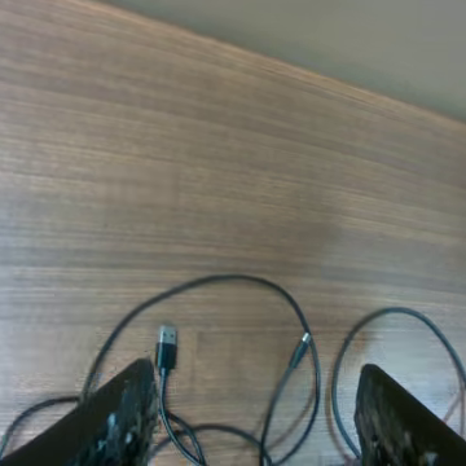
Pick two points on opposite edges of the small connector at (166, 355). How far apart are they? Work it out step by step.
Physical span ≈ 3.2 cm
Endpoints: (166, 325), (166, 372)
Span in the image = 372 - 325 = 47 px
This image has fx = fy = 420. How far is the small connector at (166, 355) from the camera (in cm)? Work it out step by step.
Depth = focal length × physical span / span in the image = 420 × 3.2 / 47 = 28.6 cm
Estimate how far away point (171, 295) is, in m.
0.316
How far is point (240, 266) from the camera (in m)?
0.348
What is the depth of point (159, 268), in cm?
31.9
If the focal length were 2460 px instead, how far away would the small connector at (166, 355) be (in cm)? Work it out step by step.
Depth = focal length × physical span / span in the image = 2460 × 3.2 / 47 = 167.5 cm
